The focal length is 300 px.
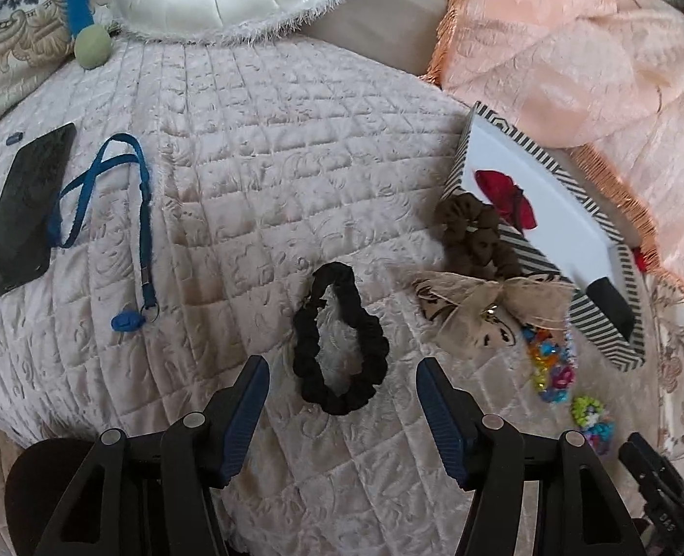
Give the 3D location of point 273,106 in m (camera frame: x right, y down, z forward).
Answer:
(-0.063, -0.159, 0.241)

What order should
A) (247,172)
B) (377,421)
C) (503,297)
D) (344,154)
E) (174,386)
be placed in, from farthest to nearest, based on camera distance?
(344,154)
(247,172)
(503,297)
(377,421)
(174,386)

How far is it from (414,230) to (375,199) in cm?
3.7

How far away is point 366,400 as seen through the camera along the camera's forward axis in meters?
0.136

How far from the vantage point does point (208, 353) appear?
133 millimetres

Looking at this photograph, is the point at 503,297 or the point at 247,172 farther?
the point at 247,172

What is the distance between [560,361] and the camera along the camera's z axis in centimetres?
18.8

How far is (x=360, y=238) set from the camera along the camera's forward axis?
0.195 m

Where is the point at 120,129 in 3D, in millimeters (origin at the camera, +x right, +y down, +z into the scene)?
(-187, -129, 181)

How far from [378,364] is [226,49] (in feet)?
1.293

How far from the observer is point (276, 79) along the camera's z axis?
0.874 ft

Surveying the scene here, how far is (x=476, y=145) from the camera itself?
311 millimetres

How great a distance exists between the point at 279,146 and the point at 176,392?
0.188 metres

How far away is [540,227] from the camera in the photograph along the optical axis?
0.914 ft

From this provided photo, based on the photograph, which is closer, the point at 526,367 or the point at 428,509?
the point at 428,509

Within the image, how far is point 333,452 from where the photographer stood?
0.132 metres

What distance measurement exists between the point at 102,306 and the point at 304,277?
119 millimetres

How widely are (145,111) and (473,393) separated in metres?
0.341

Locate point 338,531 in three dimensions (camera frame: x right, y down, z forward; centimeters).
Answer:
(-0.2, 13.5, 11.9)

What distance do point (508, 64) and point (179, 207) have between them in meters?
0.487

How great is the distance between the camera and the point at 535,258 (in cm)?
20.4

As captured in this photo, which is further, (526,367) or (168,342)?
(526,367)

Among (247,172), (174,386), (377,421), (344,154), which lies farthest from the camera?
(344,154)
